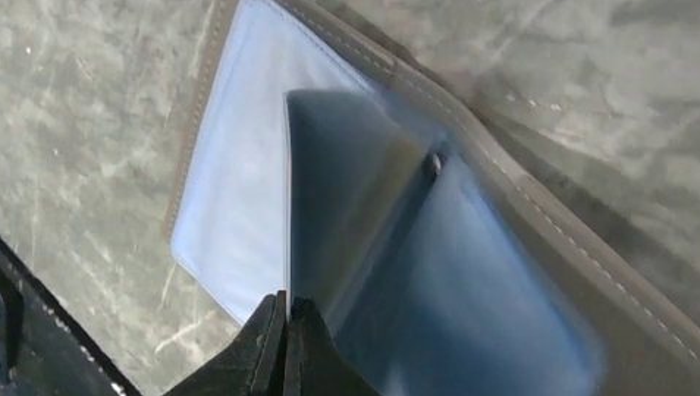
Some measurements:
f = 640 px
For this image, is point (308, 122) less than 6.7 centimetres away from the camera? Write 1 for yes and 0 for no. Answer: 0
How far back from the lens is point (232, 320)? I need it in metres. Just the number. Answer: 0.219
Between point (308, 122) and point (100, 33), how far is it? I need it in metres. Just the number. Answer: 0.112
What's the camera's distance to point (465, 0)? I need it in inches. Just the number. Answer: 5.5
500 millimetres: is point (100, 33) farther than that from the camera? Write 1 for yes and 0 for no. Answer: 0
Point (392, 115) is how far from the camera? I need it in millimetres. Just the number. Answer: 152
